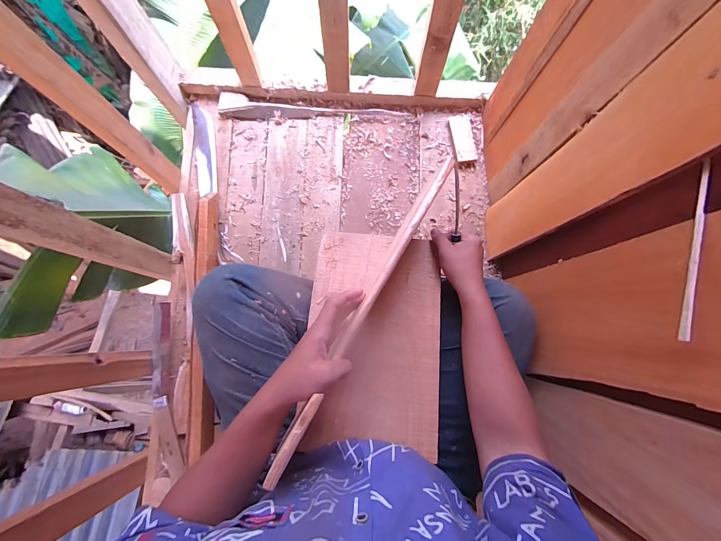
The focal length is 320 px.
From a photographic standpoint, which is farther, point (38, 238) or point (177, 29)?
point (177, 29)

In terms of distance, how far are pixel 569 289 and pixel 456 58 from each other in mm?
1409

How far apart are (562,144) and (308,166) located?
50.5 cm

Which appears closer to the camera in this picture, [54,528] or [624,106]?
[624,106]

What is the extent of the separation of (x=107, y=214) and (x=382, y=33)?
167.7 cm

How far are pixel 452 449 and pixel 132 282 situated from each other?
1.237 metres

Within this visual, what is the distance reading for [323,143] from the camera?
767 millimetres

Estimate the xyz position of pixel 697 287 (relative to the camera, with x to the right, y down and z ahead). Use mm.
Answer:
(293, 15, 283)

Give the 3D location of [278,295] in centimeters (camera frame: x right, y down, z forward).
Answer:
(-12.6, 3.9, 50.2)

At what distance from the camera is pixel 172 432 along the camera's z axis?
25.10 inches

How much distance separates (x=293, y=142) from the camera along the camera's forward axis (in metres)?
0.765

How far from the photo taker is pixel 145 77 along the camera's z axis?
65.0 cm

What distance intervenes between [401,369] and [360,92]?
62.7 centimetres

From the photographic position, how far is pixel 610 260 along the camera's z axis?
0.390m

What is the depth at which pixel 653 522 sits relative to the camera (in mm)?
335

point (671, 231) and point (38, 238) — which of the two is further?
point (38, 238)

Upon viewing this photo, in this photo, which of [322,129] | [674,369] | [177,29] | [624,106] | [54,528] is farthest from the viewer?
[177,29]

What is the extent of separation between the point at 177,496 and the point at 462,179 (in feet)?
2.450

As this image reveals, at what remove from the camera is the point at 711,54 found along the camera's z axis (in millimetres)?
277

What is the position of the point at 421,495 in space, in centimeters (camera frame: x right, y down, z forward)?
(6.1, 22.8, 32.9)

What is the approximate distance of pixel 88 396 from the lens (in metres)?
1.389

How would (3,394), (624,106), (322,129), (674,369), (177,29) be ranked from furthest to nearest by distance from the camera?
(177,29) > (322,129) > (3,394) > (624,106) > (674,369)

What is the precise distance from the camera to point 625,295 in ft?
1.203
